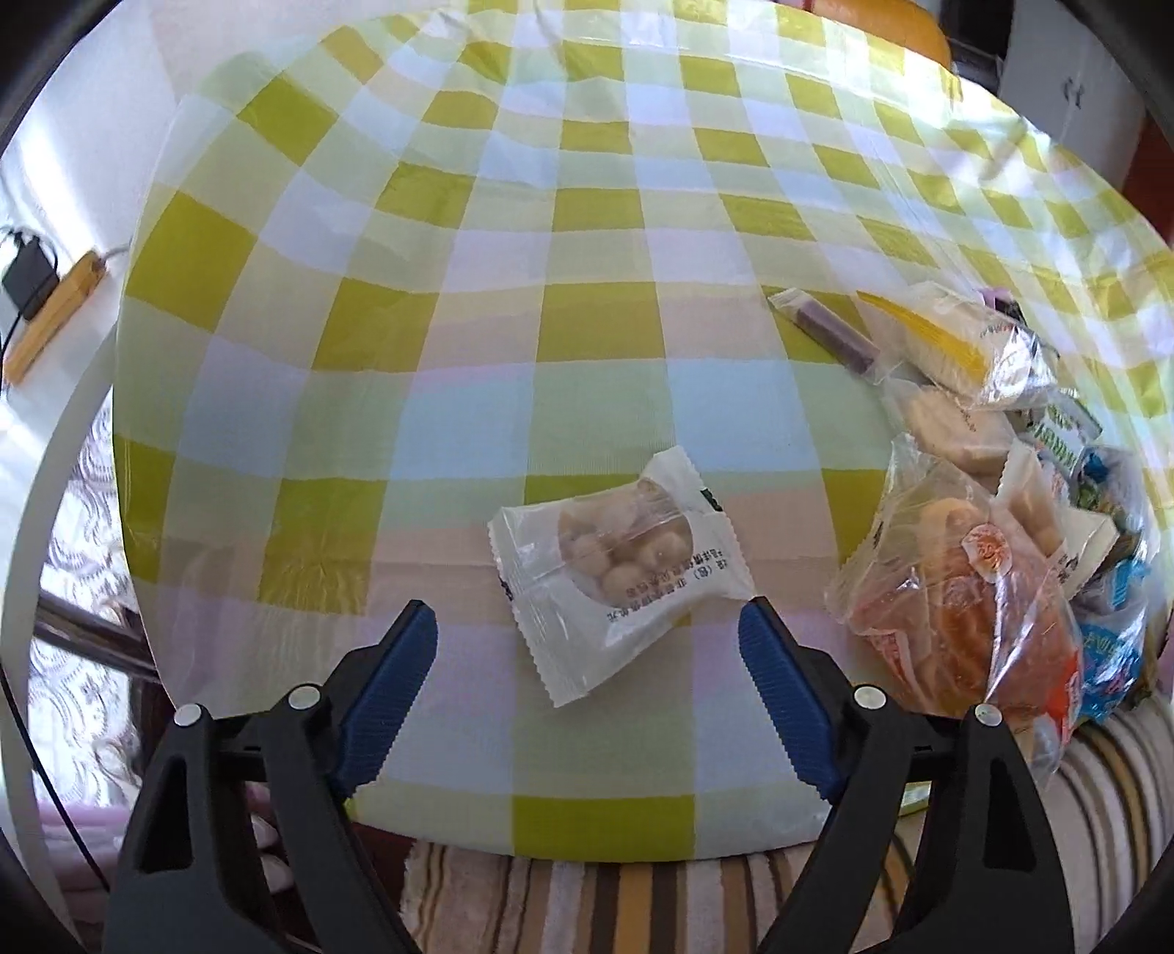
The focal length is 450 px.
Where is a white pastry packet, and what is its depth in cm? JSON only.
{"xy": [601, 574], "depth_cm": 13.0}
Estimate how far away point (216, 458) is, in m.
0.149
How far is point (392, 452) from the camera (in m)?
0.173
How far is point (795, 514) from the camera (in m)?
0.153
